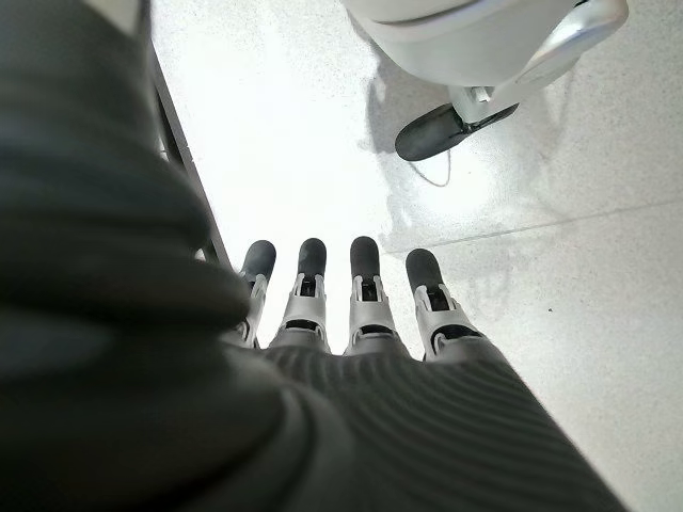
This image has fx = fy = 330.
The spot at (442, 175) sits 62 centimeters from the camera.
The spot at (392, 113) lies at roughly 62 centimeters from the camera.
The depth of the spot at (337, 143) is 65 centimeters.
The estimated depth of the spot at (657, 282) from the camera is 59 centimeters.
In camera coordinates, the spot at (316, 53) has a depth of 63 centimeters.
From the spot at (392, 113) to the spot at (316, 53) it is 18 centimeters.
